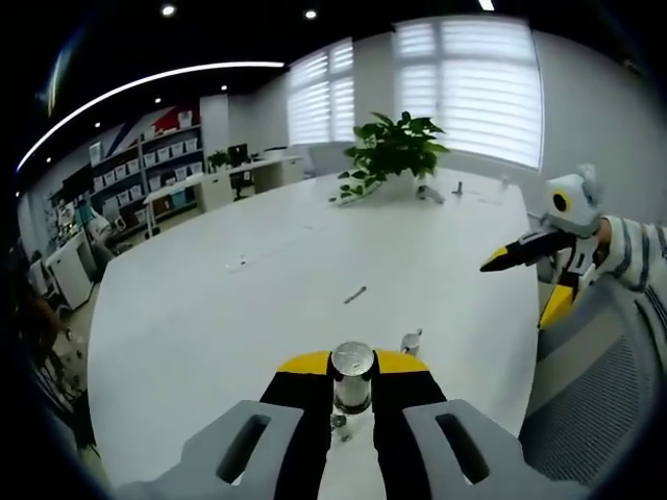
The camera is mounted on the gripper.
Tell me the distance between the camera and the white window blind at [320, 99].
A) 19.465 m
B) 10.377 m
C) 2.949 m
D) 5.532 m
C) 2.949 m
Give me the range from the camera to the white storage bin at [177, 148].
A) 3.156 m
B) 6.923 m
A) 3.156 m
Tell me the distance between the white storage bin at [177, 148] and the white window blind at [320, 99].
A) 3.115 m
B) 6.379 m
A) 3.115 m
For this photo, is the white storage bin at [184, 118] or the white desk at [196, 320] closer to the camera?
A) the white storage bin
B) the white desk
B) the white desk
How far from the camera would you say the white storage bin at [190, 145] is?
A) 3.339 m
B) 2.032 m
A) 3.339 m
